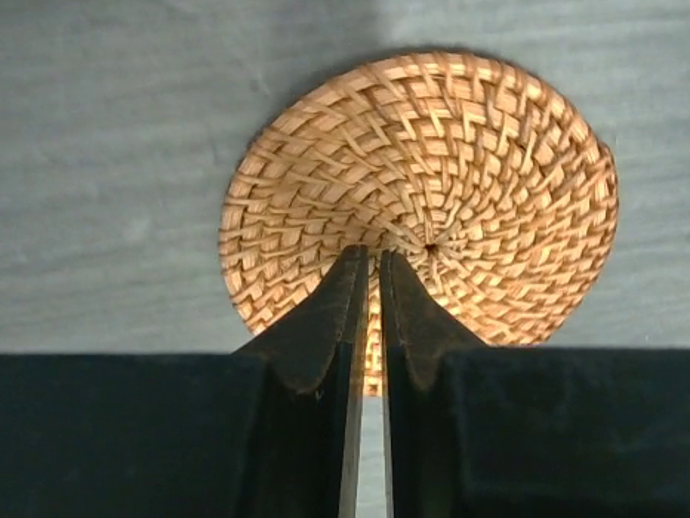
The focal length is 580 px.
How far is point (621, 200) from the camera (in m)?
0.162
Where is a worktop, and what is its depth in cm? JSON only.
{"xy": [202, 12], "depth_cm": 12.4}
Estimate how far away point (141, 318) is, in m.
0.161
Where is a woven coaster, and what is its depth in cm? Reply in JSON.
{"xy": [476, 167], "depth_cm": 14.3}
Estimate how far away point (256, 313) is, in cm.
15.3
